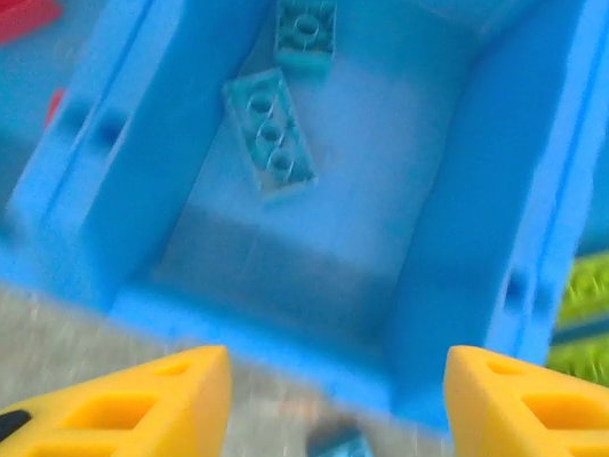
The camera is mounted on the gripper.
If the camera panned right, would the bright blue plastic tray at pixel column 457, row 120's distance from the centre of the view grow?
[A] no
[B] yes

A

Would an arrow drawn from the gripper pointing away from the red studded plastic brick at pixel column 13, row 2 aim to the right or left?
[A] right
[B] left

A

